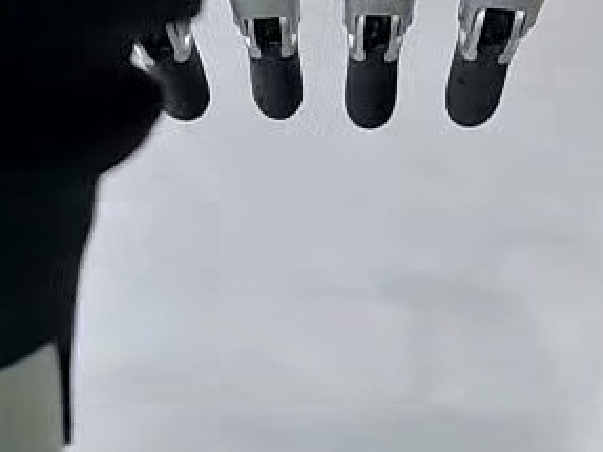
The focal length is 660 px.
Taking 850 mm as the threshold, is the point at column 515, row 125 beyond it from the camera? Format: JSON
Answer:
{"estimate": false}
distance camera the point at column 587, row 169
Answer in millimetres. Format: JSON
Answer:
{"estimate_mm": 555}
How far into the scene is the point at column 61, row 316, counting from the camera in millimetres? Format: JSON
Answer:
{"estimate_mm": 73}
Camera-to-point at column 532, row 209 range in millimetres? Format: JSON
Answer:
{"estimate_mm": 535}
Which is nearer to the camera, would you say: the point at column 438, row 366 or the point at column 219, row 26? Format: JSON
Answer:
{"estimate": "point at column 219, row 26"}
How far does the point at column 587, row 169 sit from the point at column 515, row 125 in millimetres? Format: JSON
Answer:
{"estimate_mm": 92}
